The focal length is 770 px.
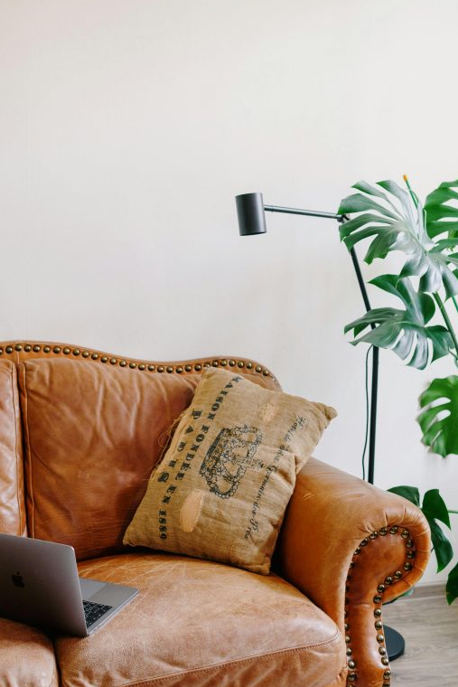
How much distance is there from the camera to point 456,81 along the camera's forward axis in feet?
9.00

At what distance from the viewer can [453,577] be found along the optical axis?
2.33 metres

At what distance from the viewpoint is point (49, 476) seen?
2.12m

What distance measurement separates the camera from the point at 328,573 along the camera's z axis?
1.75 m

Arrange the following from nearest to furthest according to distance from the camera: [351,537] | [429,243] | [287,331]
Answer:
[351,537] < [429,243] < [287,331]

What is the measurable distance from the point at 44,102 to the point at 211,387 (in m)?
1.03

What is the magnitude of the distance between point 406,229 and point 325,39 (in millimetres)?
938

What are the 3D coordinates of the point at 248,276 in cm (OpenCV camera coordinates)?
(7, -23, 260)

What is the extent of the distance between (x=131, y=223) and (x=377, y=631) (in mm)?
1394

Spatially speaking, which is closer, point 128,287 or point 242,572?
point 242,572

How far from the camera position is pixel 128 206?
2462 mm

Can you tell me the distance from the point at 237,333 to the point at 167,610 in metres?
1.13

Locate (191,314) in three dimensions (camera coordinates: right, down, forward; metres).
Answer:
(-0.12, -0.10, 2.55)

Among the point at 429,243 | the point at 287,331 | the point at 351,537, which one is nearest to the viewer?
the point at 351,537

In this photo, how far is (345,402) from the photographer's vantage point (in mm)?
2733

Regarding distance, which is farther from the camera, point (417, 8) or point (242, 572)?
point (417, 8)

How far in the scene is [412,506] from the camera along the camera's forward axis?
1781mm

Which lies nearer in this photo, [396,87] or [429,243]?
[429,243]

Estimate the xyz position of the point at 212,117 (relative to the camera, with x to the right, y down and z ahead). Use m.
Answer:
(-0.05, -0.74, 2.52)

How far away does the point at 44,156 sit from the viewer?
2.37 m

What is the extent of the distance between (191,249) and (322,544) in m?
1.12

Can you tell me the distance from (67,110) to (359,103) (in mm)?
1003

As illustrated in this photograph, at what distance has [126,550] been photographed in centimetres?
212
